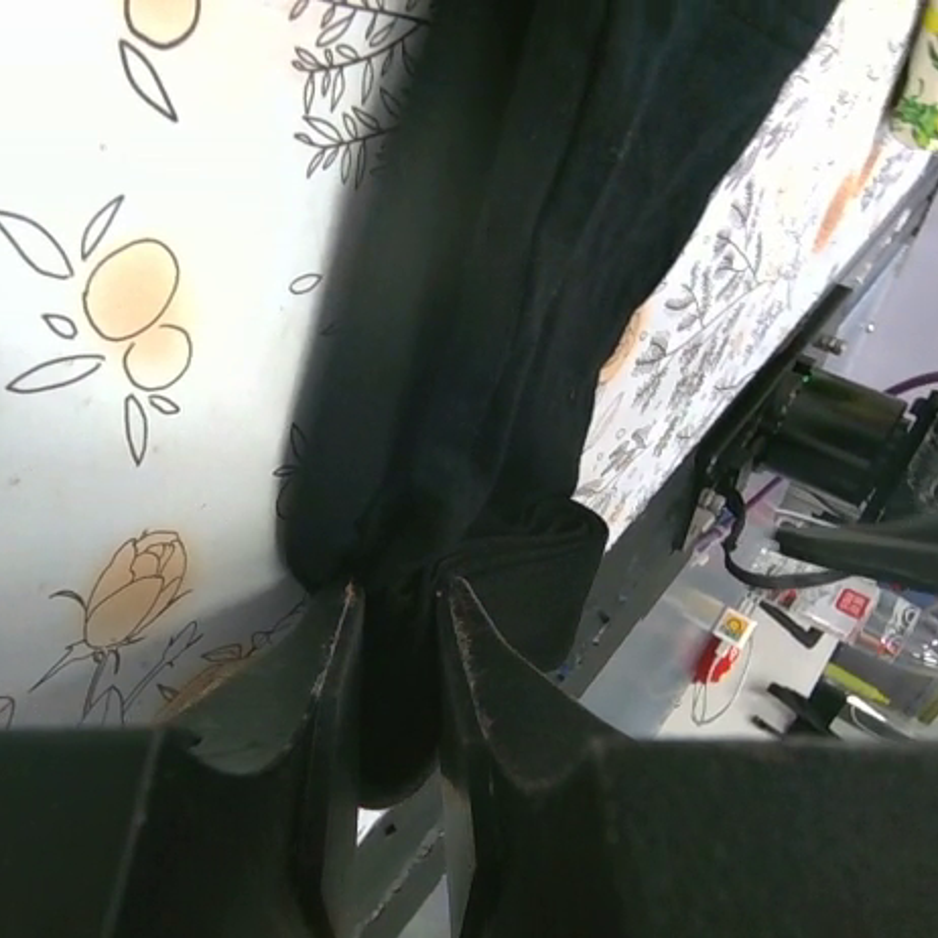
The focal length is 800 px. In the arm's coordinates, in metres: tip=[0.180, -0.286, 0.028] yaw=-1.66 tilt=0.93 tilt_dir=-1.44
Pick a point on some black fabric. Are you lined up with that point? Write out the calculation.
Black fabric: at (573, 130)
Where the gripper would land if it went straight down: (344, 559)
Error right in the picture ≈ 0.021 m
Error up in the picture ≈ 0.079 m
Picture right, in the arm's axes = (cos(yaw), sin(yaw)) = (cos(-1.66), sin(-1.66)) = (-0.089, -0.996)
Picture up, in the arm's axes = (-sin(yaw), cos(yaw)) = (0.996, -0.089)
Move = error right × picture right + error up × picture up = 0.021 × (-0.089, -0.996) + 0.079 × (0.996, -0.089) = (0.077, -0.028) m
Target = tip + move = (0.180, -0.286) + (0.077, -0.028) = (0.257, -0.314) m
Length of the move = √(0.077² + (-0.028)²) = 0.082 m
Lined up (within 0.02 m)? 0.082 ≥ 0.02, so no
